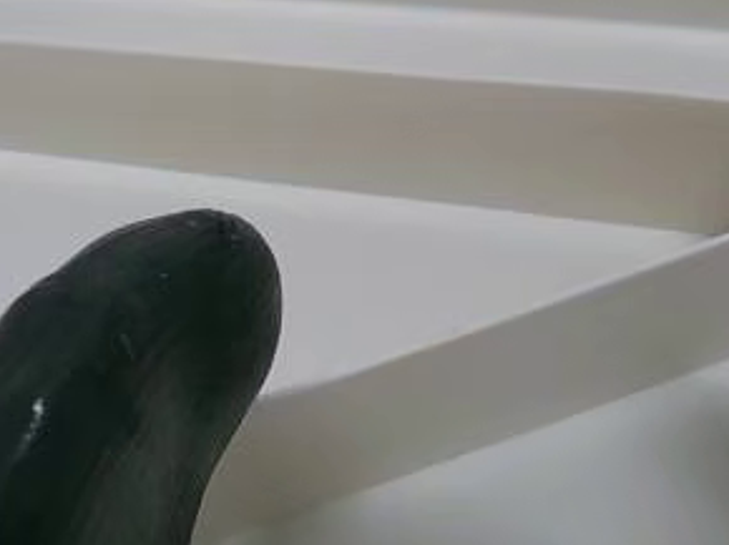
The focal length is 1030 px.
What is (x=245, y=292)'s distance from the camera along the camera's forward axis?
9.3cm

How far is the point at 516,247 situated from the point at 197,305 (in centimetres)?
8.5

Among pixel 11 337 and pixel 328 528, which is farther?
pixel 328 528

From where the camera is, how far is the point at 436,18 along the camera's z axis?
0.199 meters

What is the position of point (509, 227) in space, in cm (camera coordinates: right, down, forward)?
(2.4, -0.8, 16.4)

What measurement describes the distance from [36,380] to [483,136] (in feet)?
0.345

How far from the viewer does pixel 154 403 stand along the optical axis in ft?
0.249

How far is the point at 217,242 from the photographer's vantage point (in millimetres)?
91

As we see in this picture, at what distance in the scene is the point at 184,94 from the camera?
0.597 ft

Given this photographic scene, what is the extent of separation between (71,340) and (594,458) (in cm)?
8.3

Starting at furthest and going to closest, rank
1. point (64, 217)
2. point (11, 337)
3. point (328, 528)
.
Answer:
point (64, 217)
point (328, 528)
point (11, 337)

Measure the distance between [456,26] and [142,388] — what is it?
5.48 inches

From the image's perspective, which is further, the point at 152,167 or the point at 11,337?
the point at 152,167

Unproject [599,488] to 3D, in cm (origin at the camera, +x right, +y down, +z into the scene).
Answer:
(3.1, 2.8, 13.2)

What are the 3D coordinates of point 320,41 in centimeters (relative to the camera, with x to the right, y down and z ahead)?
(-0.9, -4.6, 20.2)

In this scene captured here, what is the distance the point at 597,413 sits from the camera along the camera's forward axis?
13.9 cm

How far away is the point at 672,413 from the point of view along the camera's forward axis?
0.136m

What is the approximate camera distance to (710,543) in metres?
0.123

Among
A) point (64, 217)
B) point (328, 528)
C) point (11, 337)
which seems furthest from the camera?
point (64, 217)

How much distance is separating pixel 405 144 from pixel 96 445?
108mm

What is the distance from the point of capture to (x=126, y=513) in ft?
0.233

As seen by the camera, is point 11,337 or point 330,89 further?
point 330,89
